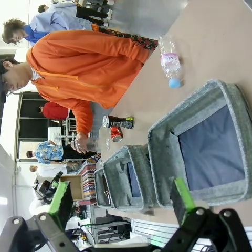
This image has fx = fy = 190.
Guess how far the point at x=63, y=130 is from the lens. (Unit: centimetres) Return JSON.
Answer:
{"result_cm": 546.7}
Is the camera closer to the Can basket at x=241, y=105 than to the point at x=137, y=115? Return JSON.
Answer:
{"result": true}
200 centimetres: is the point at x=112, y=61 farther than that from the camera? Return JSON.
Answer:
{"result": false}
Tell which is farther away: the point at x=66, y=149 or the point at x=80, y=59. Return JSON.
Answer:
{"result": "point at x=66, y=149"}
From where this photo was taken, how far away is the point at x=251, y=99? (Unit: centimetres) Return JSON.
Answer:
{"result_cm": 31.4}
